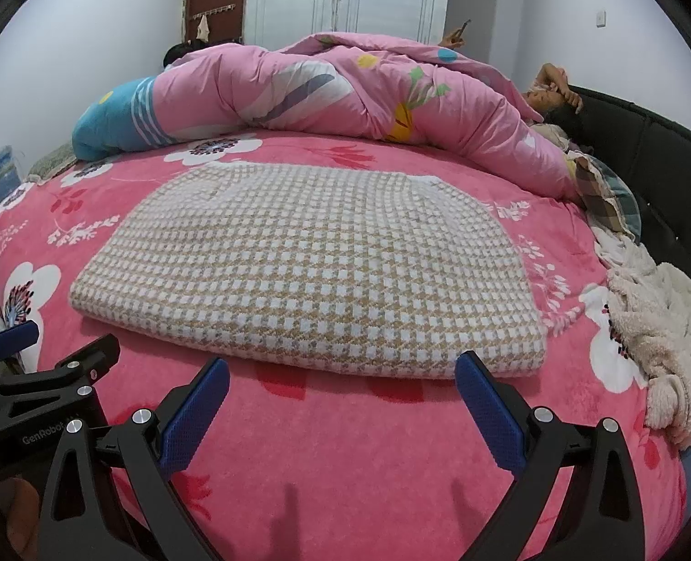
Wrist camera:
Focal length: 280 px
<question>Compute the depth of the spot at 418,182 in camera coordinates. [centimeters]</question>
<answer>36.4 cm.</answer>
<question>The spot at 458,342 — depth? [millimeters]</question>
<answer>190 mm.</answer>
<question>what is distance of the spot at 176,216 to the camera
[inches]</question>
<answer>9.9 in.</answer>
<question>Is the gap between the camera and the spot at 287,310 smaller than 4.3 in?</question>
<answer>No.</answer>
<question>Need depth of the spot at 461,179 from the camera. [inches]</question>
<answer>20.2 in.</answer>
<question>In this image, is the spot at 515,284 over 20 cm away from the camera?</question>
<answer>Yes.</answer>
